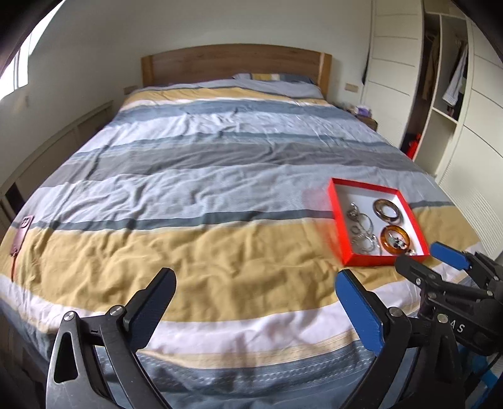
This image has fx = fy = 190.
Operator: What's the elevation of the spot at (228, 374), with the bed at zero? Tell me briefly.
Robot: Its height is 1.7 cm.
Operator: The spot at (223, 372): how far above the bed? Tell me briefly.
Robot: It's 1.8 cm up.
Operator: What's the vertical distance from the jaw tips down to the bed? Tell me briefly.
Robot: I'd estimate 14.1 cm.
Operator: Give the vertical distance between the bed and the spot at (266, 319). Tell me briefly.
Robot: Its height is 0.0 cm.
